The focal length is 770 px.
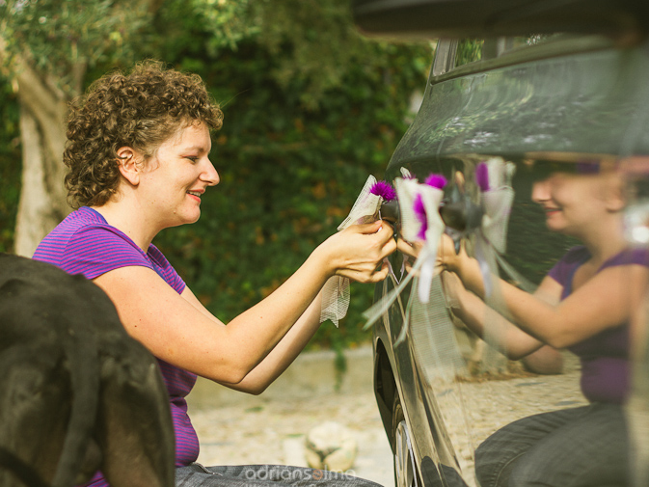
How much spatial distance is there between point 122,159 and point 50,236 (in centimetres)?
30

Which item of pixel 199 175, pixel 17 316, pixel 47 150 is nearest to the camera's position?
pixel 17 316

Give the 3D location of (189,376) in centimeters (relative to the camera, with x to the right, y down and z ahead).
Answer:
(-37, 37, 214)

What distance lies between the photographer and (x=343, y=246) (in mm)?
1898

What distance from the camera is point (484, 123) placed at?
150 centimetres

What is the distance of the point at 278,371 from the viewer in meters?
2.38

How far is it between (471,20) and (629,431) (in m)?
0.62

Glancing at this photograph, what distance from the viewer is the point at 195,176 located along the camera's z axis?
2190mm

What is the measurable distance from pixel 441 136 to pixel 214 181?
778mm

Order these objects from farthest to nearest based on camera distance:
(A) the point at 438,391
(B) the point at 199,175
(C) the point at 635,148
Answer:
(B) the point at 199,175
(A) the point at 438,391
(C) the point at 635,148

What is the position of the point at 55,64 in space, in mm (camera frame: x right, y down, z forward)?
(-1641, -1094, 4666)

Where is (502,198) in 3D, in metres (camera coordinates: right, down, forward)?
(0.30, -0.08, 1.32)

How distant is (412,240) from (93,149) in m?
1.01

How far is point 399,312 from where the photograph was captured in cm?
209

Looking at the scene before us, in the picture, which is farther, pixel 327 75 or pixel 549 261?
pixel 327 75

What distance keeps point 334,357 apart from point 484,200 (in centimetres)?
486

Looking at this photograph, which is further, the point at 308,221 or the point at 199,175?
the point at 308,221

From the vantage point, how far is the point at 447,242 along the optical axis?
1.53m

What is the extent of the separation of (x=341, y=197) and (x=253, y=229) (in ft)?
2.69

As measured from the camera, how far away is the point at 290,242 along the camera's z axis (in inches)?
260

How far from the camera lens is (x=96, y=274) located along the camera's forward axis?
6.16ft

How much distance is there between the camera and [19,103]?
5650 millimetres

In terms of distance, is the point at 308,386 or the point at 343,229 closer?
the point at 343,229
